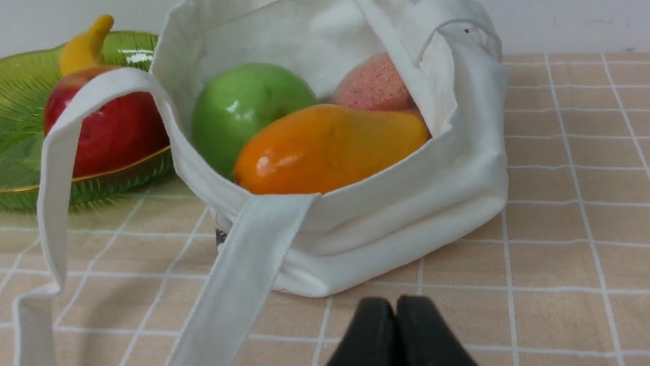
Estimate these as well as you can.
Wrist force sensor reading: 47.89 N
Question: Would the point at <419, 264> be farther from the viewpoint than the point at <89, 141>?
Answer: no

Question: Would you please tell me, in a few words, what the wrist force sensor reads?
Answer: It reads 47.89 N.

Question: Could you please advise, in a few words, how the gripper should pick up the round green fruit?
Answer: Grip it gently around its sides.

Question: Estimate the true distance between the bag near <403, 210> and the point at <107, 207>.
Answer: 225 mm

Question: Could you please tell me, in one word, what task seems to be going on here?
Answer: Bagging

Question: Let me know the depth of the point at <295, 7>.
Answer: That's 449 mm.

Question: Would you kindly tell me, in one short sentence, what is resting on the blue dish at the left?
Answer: The dish is actually green, and it holds a red fruit and a yellow one.

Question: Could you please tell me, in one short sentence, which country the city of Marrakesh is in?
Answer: Marrakesh is in Morocco.

